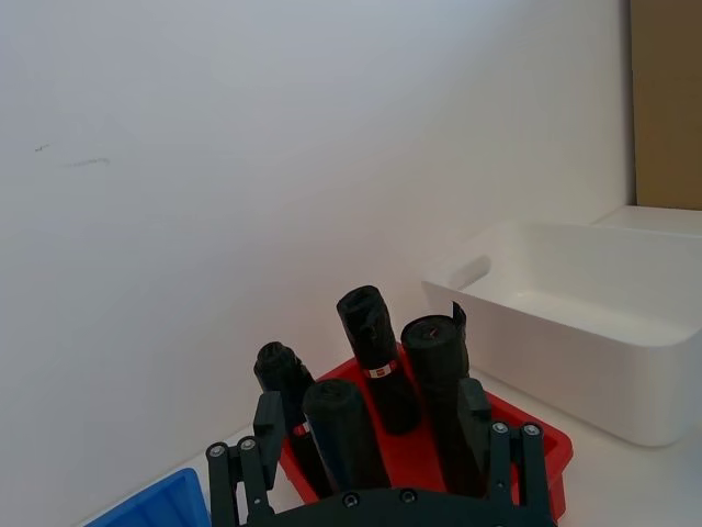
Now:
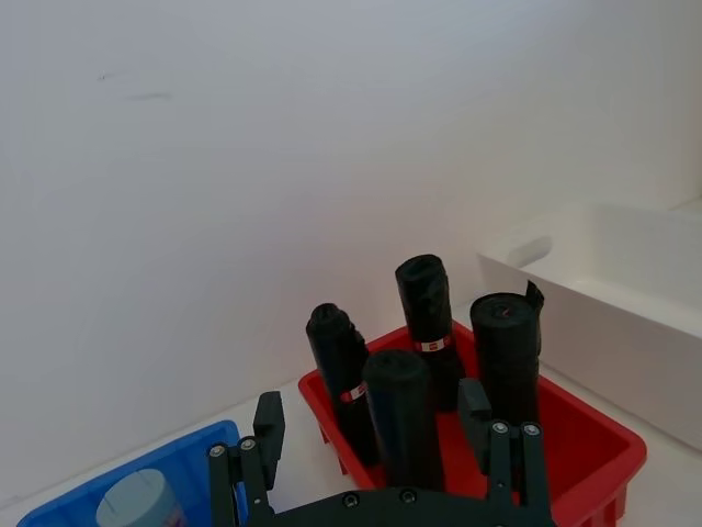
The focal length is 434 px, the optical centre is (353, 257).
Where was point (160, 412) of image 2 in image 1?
[121, 469]
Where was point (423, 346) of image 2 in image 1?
[371, 373]
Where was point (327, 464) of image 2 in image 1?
[290, 501]
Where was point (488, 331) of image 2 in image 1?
[418, 352]
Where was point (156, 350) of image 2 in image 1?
[112, 407]
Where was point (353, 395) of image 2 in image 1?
[306, 428]
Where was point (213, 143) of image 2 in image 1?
[154, 199]
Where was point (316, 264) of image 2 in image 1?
[267, 304]
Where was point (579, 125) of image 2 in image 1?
[503, 151]
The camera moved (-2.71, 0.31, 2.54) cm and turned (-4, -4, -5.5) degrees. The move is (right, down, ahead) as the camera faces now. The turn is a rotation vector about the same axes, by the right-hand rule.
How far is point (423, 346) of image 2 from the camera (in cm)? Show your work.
Same point in image 1: (371, 373)
Lens distortion: small
Without the rotation = (371, 373) rotated by (4, 4, 5.5) degrees = (391, 344)
Disparity in x = 391 - 423 = -32 px
Pixels from centre = 391 - 353 = 38 px
Depth = (focal length * move right - pixels from centre * move ahead) / disparity = (434 * (-2.71) - 38 * 2.54) / (-32) = (-1176.14 - 96.52) / (-32) = -1272.66 / (-32) = 39.8 cm
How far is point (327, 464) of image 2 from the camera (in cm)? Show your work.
Same point in image 1: (290, 501)
Lens distortion: small
Without the rotation = (290, 501) rotated by (4, 4, 5.5) degrees = (302, 455)
Disparity in x = 302 - 327 = -25 px
Pixels from centre = 302 - 353 = -51 px
Depth = (focal length * move right - pixels from centre * move ahead) / disparity = (434 * (-2.71) - (-51) * 2.54) / (-25) = (-1176.14 - (-129.54)) / (-25) = -1046.6 / (-25) = 41.9 cm
